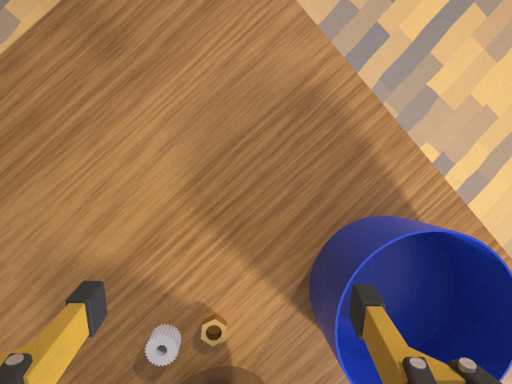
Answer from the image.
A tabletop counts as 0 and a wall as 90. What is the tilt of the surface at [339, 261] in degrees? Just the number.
89

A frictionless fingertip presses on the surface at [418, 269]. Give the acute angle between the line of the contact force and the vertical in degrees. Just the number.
0

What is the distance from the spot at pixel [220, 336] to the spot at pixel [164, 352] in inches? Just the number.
1.4

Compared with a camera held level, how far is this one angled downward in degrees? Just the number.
84

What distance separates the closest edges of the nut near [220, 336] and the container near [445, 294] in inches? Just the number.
2.3

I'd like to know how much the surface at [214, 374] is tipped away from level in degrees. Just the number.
90

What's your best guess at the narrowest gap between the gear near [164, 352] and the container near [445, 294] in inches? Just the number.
3.5

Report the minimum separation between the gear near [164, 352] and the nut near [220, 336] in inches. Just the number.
0.5

